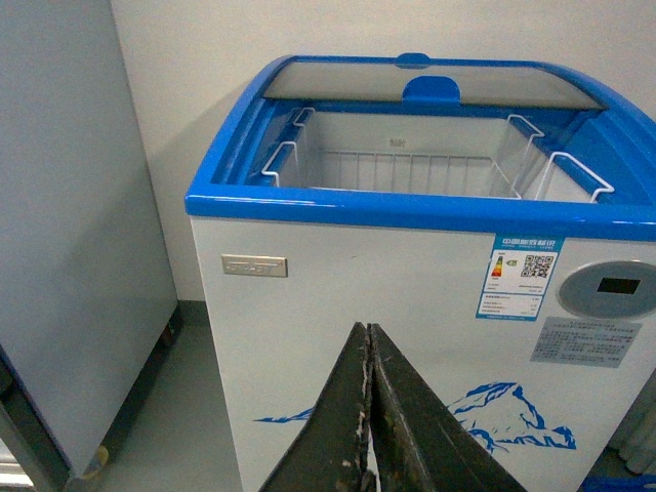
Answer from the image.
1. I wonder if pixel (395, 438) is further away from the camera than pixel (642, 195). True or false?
False
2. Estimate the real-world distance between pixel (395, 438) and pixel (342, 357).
Estimated: 1.9 cm.
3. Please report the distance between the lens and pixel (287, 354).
Maybe 47.1 cm.
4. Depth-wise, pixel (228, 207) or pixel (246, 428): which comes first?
Pixel (228, 207), it seems.
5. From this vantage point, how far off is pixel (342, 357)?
That's 8.4 cm.
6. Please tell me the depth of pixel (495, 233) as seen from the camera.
Depth: 36.1 cm.
